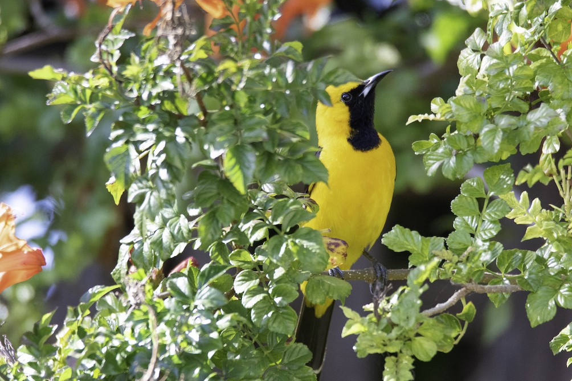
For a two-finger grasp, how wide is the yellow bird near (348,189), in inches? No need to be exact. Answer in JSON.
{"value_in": 2}

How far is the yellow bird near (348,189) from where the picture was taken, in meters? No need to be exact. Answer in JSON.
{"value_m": 0.65}

